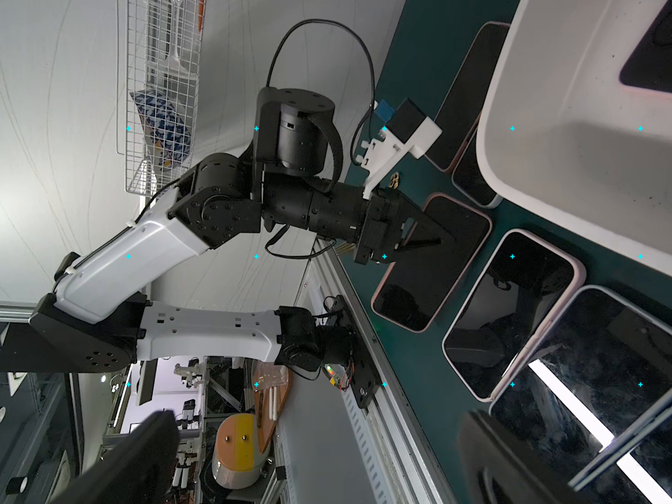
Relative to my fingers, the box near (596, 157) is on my right.
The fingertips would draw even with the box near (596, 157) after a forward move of 0.182m.
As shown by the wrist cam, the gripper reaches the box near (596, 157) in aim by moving up.
